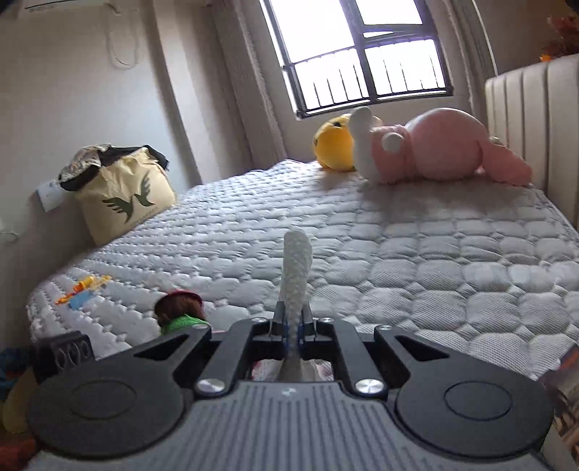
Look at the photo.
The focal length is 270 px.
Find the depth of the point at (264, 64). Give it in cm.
Close to 199.5cm.

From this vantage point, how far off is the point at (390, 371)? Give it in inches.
It's 2.7in away.

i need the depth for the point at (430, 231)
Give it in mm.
It's about 440mm away.

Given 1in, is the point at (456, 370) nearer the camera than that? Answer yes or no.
no

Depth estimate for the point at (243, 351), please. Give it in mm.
Looks like 74mm.

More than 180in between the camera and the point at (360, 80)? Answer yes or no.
no

